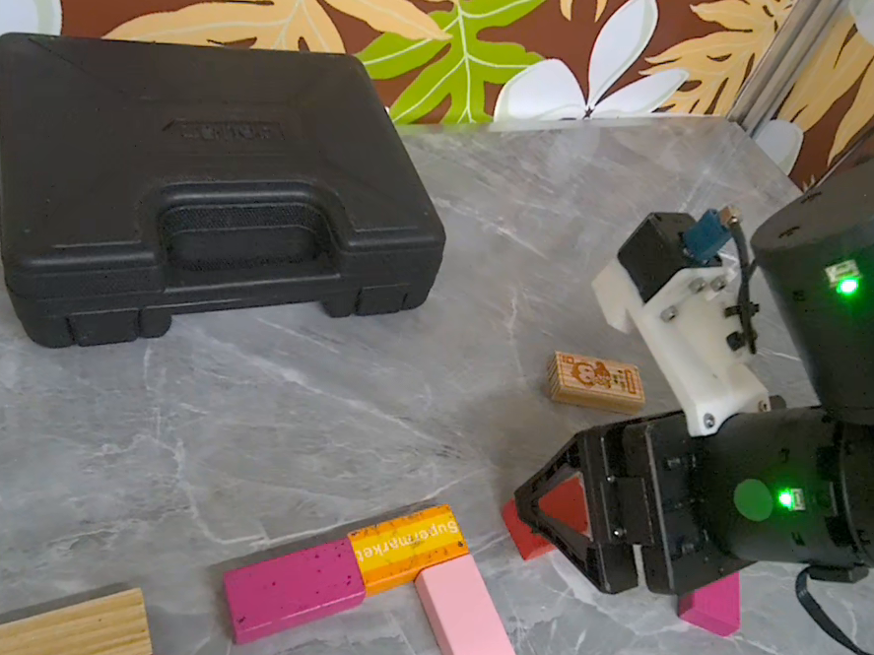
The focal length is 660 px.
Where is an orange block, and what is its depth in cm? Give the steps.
Position in the image: (406, 545)
Endpoints: (359, 565), (459, 531)
Apparent span = √((459 - 359)² + (565 - 531)²) = 106 px
True span ≈ 5.4 cm
Distance from the camera = focal length · true span / apparent span = 660 · 5.4 / 106 = 33.6 cm
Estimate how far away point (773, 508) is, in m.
0.243
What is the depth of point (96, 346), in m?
0.362
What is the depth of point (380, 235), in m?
0.377
